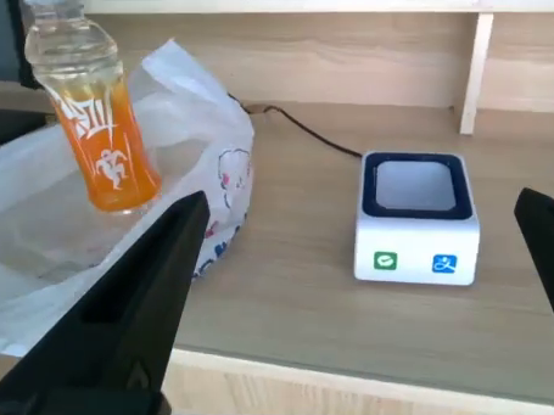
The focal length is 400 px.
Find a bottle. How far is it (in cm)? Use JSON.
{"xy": [71, 48], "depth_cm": 26.5}
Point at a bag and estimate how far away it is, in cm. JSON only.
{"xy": [35, 245], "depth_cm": 32.8}
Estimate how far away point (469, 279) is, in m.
0.297
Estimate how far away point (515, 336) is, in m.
0.263
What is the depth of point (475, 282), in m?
0.304
